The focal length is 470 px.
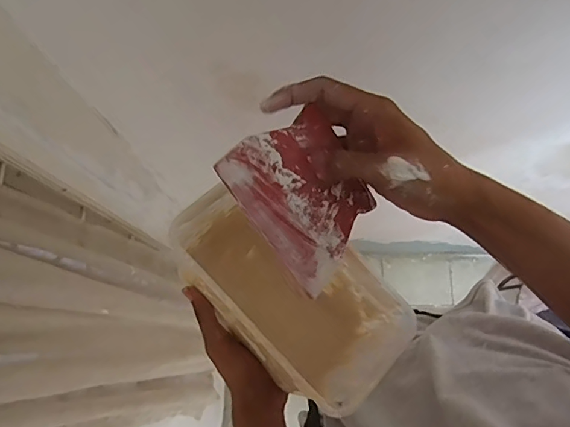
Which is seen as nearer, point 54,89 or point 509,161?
point 54,89

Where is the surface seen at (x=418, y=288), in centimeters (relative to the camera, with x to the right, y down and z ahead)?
(58.9, 33.2, 203.5)

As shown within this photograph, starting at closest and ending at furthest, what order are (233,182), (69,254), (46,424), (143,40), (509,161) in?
(233,182), (46,424), (143,40), (69,254), (509,161)

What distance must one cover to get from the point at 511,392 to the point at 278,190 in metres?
0.234

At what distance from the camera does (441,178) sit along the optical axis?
0.322 meters

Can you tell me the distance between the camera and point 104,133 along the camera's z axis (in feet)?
2.902

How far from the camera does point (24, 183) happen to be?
666 millimetres

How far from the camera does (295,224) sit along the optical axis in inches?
13.54

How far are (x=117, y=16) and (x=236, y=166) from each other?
1.400ft

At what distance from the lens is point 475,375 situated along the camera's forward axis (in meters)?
0.390

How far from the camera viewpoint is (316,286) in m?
0.350

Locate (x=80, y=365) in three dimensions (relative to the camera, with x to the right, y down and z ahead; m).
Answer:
(-0.290, 0.216, 0.670)

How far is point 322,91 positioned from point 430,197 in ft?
0.364

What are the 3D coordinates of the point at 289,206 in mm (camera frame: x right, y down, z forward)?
(4, -5, 343)

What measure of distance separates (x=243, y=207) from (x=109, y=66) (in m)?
0.509

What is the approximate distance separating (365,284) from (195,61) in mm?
460

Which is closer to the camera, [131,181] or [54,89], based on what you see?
[54,89]

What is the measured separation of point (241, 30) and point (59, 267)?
0.407m

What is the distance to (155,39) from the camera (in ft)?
2.187

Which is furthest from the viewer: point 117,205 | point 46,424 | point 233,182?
point 117,205

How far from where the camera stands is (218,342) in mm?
445

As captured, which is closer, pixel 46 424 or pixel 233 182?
pixel 233 182

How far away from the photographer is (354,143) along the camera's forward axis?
0.376 metres
